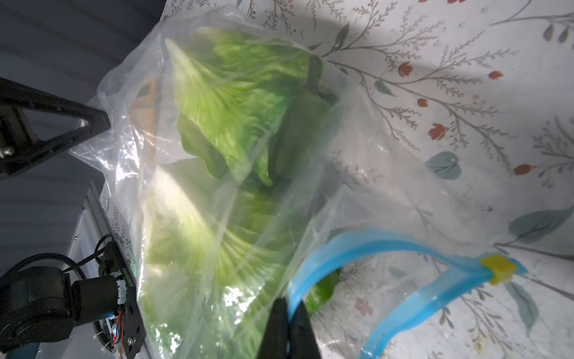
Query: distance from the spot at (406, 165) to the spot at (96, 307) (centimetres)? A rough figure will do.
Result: about 47 centimetres
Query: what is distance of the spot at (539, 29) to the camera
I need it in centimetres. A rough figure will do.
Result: about 15 centimetres
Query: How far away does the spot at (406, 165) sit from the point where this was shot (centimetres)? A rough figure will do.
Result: about 18 centimetres
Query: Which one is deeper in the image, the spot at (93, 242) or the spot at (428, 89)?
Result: the spot at (93, 242)
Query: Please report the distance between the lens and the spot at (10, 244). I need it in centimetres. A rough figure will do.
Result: about 54 centimetres
